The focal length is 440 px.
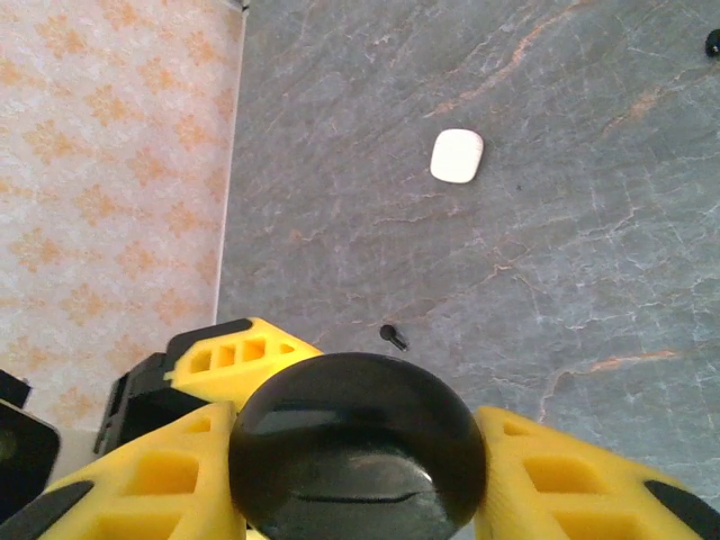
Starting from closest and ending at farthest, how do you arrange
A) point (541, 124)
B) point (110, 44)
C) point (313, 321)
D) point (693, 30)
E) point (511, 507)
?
point (511, 507)
point (693, 30)
point (541, 124)
point (313, 321)
point (110, 44)

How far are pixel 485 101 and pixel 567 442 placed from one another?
14.24 inches

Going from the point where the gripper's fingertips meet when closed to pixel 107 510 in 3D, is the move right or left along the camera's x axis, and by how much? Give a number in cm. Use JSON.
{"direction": "left", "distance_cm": 3.4}

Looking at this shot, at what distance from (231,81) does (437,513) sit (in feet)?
2.694

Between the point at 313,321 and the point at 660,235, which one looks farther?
the point at 313,321

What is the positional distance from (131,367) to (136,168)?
301 millimetres

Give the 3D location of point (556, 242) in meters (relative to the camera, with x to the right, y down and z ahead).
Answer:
(0.145, -0.018, 0.332)

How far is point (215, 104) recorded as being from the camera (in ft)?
2.444

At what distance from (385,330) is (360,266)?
7.8 cm

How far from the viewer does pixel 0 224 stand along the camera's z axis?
545mm

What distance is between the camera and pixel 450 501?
70 millimetres

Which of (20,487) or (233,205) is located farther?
(233,205)

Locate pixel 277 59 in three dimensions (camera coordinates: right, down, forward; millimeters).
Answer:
(-122, -291, 613)

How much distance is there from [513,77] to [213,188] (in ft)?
1.776

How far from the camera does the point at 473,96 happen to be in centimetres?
39.3

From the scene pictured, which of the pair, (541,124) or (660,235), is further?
(541,124)

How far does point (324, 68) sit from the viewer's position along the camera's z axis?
0.540 meters

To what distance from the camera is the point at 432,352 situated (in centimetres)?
39.8

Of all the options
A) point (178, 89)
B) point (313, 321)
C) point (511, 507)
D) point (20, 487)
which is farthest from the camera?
point (178, 89)

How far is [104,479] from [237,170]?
25.15 inches

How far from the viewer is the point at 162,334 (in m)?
0.695

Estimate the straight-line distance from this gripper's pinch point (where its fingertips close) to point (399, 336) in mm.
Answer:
336

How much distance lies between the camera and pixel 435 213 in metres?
0.409

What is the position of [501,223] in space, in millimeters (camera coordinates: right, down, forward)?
(113, -36, 363)

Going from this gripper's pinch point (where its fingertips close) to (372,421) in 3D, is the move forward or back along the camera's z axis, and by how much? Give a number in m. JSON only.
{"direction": "back", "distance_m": 0.026}

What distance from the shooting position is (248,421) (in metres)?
0.074

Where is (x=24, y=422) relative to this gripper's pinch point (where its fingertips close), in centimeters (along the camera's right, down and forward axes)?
(-10.7, 1.4, 4.3)
